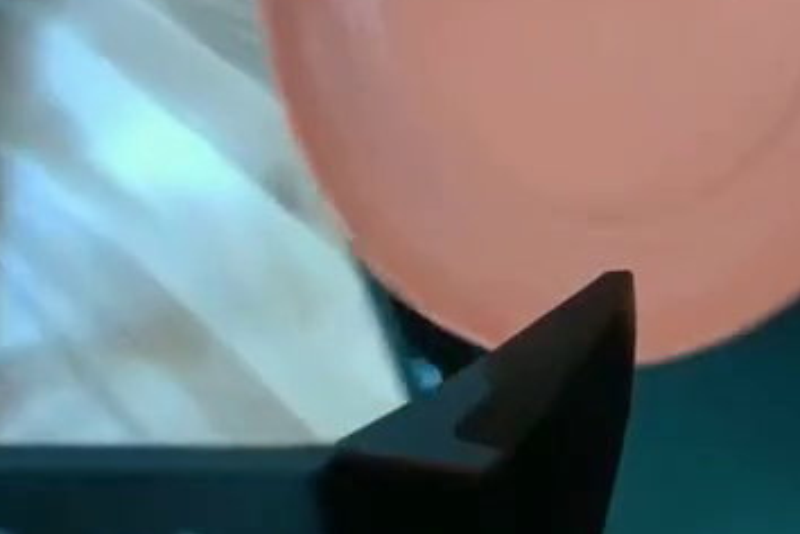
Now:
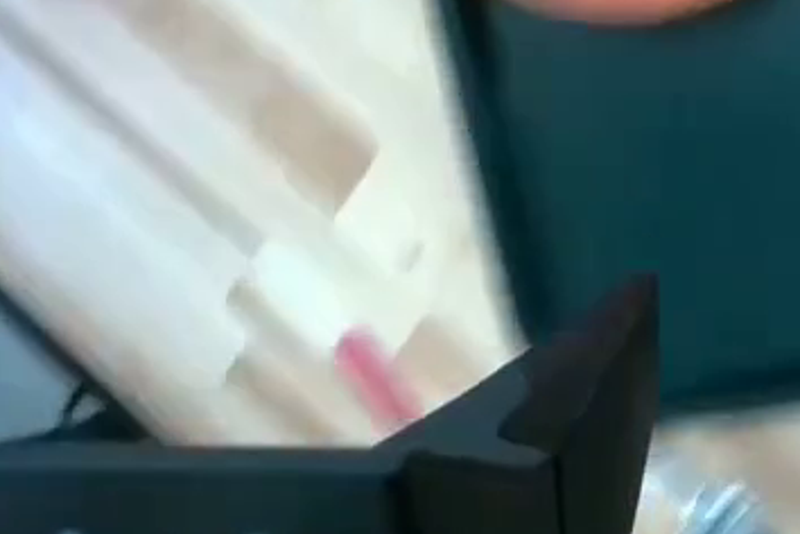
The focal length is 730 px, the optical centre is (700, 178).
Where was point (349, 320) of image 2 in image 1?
out of view
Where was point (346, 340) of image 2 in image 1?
out of view
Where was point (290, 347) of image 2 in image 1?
out of view
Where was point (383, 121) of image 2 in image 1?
hidden
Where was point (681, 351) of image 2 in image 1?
out of view
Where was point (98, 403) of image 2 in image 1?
out of view
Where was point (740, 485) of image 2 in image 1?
out of view
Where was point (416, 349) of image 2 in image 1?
out of view
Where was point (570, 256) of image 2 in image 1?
out of view
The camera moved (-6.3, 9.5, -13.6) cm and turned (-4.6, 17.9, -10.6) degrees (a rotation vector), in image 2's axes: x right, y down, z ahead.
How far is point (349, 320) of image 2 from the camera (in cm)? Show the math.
Match in image 1: out of view, so can't triangulate
Depth ≈ 40.8 cm
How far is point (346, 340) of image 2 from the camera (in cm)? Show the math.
Match in image 1: out of view, so can't triangulate
Depth ≈ 40.9 cm
